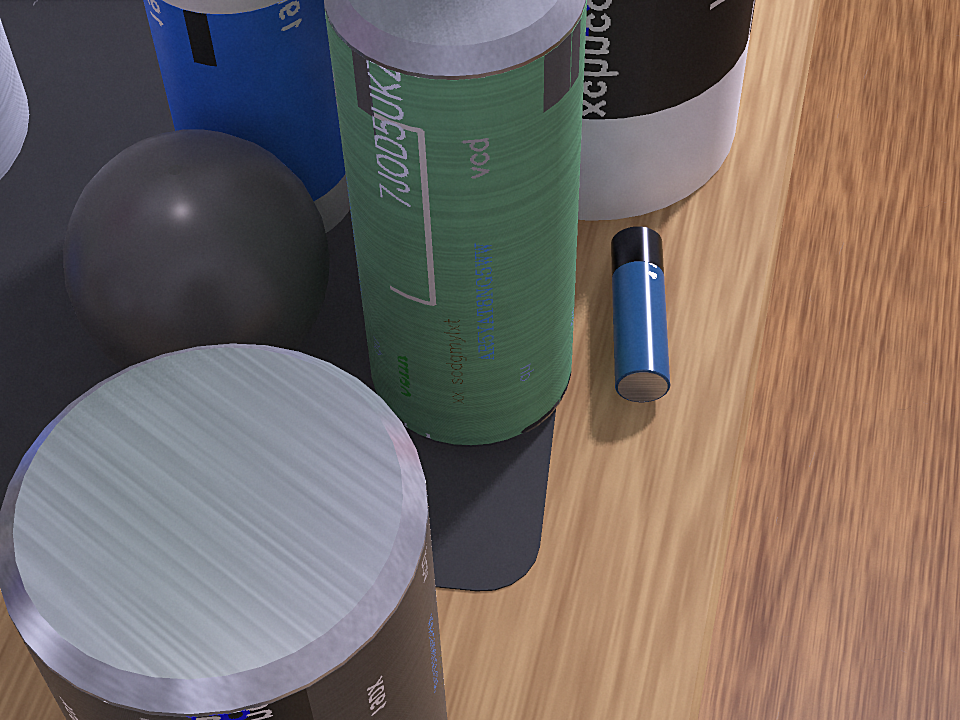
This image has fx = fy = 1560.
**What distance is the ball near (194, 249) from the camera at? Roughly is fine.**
14 inches.

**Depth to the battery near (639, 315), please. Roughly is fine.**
16 inches.

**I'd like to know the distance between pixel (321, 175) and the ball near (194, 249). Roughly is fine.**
3 inches.

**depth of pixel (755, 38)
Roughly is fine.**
20 inches.

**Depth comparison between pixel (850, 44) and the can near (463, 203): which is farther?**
Pixel (850, 44).

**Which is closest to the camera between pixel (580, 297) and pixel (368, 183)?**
Pixel (368, 183).

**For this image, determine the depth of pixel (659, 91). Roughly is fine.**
16 inches.

